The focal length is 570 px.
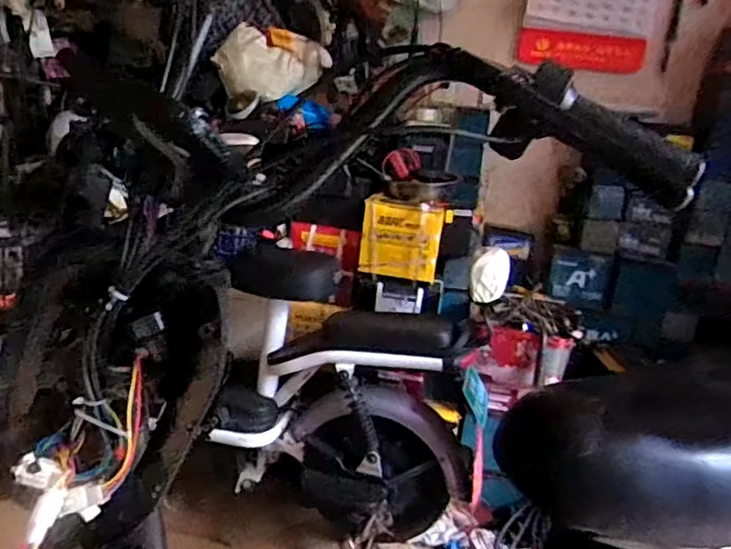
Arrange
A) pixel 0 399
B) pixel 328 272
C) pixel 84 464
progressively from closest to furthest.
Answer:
pixel 84 464 → pixel 0 399 → pixel 328 272

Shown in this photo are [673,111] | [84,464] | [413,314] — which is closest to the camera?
[84,464]

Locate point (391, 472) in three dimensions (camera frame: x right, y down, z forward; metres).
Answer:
(0.060, 0.452, 1.298)

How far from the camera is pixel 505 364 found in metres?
1.426

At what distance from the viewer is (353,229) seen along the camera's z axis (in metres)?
1.471

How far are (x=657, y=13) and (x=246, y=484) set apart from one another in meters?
1.675

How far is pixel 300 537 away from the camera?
139.4 cm

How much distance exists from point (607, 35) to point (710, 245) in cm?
70.1

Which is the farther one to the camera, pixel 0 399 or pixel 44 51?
pixel 44 51

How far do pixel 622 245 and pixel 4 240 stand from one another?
173.9 centimetres

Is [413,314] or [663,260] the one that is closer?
[413,314]

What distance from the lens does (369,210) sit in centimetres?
140.3

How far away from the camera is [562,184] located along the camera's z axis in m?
1.739

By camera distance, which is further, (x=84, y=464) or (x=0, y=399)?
(x=0, y=399)

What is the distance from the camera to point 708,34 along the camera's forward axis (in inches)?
61.39

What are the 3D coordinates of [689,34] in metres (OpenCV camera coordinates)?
(0.890, -0.660, 1.580)

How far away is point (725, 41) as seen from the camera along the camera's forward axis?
1536 millimetres

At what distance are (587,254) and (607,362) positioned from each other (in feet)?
1.248

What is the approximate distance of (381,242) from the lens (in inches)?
55.74

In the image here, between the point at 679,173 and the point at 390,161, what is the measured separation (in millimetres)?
1001

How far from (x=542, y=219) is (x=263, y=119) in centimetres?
93.1

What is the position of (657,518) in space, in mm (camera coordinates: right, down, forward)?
(316, 264, 622)

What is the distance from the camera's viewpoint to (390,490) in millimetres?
1294
